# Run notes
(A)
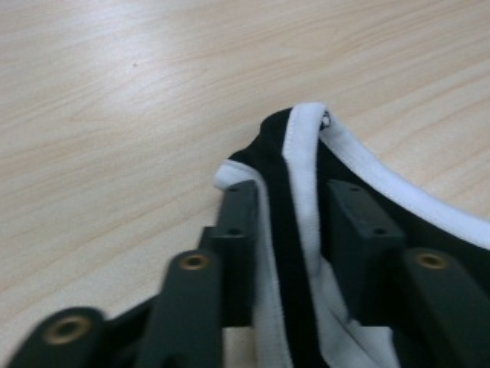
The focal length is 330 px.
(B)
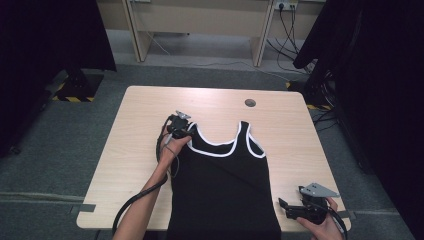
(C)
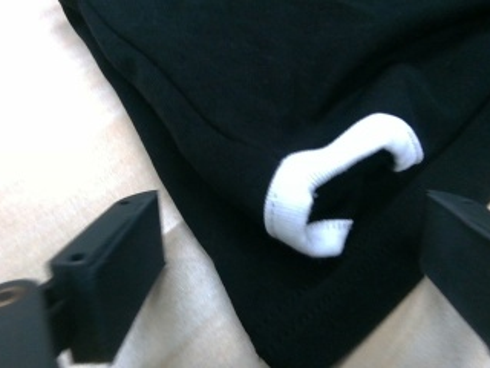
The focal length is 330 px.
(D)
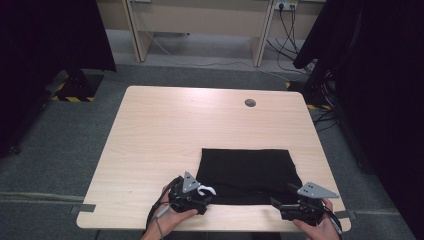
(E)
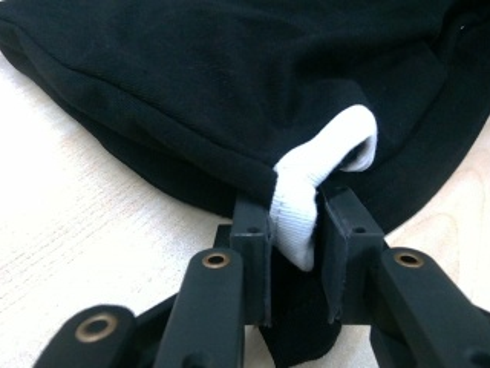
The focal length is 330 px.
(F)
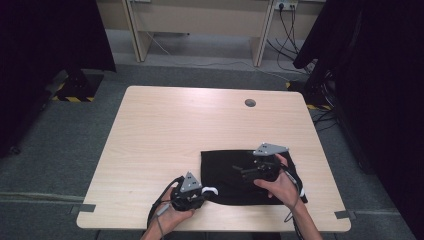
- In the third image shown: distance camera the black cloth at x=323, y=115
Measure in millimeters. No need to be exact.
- approx. 103 mm
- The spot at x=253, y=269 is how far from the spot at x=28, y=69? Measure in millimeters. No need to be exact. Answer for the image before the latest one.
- approx. 134 mm
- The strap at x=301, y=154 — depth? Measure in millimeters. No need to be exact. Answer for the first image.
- approx. 108 mm
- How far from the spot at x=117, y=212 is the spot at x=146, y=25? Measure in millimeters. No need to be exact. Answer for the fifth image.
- approx. 85 mm
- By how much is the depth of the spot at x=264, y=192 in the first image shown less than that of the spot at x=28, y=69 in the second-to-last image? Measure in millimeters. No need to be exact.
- 43 mm
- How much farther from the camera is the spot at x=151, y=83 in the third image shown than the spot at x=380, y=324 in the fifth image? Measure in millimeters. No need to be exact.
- 38 mm
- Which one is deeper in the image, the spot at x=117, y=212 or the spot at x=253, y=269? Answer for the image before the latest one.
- the spot at x=117, y=212
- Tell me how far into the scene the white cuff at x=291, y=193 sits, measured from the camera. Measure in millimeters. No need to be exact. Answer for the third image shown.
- approx. 82 mm
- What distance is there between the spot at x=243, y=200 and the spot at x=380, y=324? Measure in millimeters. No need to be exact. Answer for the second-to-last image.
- approx. 45 mm
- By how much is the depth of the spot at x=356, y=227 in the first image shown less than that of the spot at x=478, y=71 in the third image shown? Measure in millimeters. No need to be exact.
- 54 mm
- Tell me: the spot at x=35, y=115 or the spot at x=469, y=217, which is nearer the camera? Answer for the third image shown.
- the spot at x=469, y=217
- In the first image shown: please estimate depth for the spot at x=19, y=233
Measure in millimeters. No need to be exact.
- approx. 128 mm
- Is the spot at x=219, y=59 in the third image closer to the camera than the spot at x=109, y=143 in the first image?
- yes
